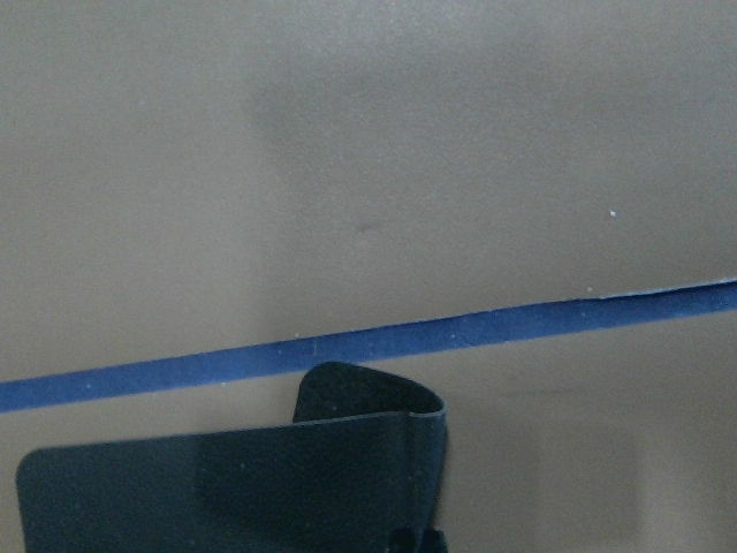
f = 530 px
sensor-to-spot at pixel (418,78) distance	162 millimeters
the spot at pixel (636,491) depth from viewpoint	156 millimeters
lens-to-spot at pixel (362,384) distance	164 millimeters
the spot at pixel (454,57) distance from viewpoint	161 millimeters
camera depth of the spot at pixel (683,122)	153 millimeters
the spot at pixel (639,83) z-depth	154 millimeters
the spot at pixel (694,156) distance to camera	153 millimeters
distance between the spot at pixel (362,384) and the spot at pixel (694,156)	118 millimeters
